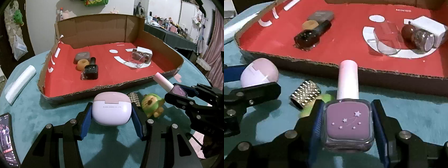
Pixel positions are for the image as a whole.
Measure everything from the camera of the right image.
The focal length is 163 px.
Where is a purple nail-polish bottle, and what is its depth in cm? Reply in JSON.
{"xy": [348, 123], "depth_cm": 10.0}
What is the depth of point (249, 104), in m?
0.12
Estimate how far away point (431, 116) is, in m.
0.15
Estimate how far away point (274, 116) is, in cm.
17.6
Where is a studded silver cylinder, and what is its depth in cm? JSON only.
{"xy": [305, 94], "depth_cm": 17.6}
